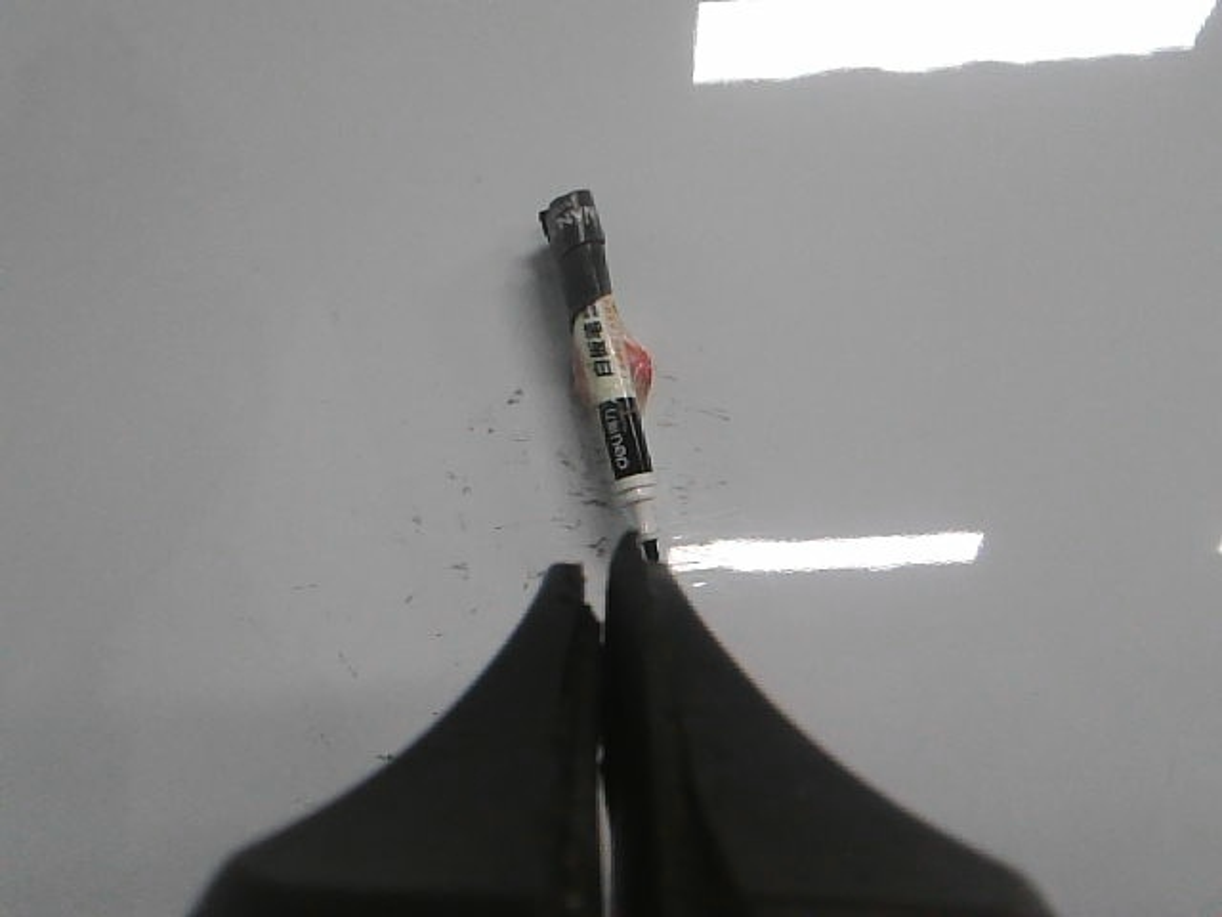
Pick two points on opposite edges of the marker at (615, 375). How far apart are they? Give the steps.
Physical size ≈ 2.8 cm
Edge pixels: (577, 385), (649, 367)
Apparent size = √((649 − 577)² + (385 − 367)²) = 74 px
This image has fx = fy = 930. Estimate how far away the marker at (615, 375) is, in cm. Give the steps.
Depth = focal length × physical size / apparent size = 930 × 2.8 / 74 = 35.2 cm
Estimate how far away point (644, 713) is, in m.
0.091
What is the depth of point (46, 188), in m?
0.369
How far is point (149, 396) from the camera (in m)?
0.353
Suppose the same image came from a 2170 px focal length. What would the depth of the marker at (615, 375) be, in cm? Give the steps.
Depth = focal length × physical size / apparent size = 2170 × 2.8 / 74 = 82.1 cm
